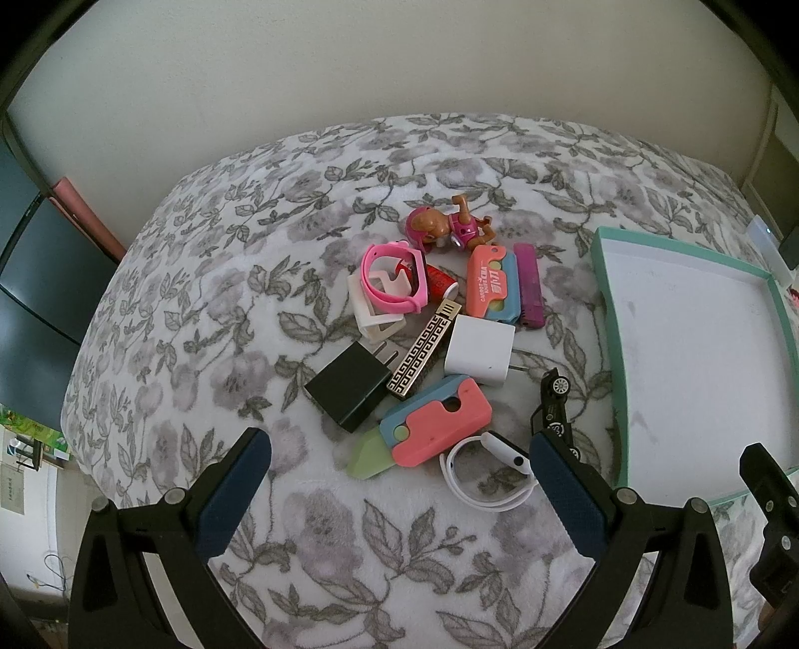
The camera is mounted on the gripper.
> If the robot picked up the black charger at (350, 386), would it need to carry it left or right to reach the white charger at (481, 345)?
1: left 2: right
2
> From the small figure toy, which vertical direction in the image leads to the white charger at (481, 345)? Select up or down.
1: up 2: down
2
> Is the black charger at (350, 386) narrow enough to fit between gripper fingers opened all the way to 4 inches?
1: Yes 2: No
1
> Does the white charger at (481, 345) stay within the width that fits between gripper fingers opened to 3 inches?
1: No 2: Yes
2
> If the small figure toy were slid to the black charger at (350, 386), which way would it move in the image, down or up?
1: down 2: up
1
